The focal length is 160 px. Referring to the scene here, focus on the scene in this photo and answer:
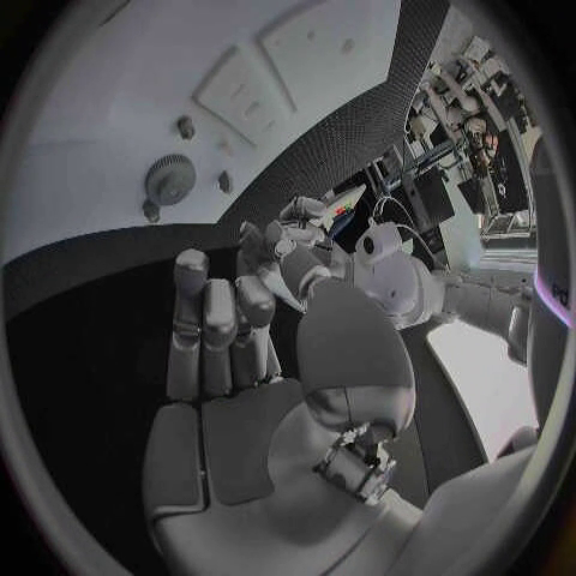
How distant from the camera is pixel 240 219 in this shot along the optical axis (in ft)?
1.279

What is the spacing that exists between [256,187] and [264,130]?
0.138 meters

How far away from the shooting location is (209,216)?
28.5 cm

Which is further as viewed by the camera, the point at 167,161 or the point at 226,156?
the point at 226,156

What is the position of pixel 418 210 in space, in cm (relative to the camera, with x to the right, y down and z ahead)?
(90.3, -41.6, 80.8)

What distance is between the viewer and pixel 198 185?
192mm

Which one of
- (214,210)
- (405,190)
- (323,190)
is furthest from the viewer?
(405,190)

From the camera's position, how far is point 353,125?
243mm

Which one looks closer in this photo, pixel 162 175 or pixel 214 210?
pixel 162 175

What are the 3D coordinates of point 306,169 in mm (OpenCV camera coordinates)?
(55, -224, 340)

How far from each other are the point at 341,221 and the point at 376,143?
4.565ft

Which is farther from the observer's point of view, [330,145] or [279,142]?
[330,145]

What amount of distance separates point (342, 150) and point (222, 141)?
30.5 cm

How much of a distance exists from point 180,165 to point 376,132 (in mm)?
429

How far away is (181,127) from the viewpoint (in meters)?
0.100

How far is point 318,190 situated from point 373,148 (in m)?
0.214

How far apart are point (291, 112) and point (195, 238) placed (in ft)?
0.931

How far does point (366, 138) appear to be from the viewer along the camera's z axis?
307mm

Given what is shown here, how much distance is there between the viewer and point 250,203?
0.348 m

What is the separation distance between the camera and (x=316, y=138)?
24.5 cm

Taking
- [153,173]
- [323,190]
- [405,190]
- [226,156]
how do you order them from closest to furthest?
[153,173]
[226,156]
[323,190]
[405,190]

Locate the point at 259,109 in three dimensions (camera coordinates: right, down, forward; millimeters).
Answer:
(-26, -156, 134)

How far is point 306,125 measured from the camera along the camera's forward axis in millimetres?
199
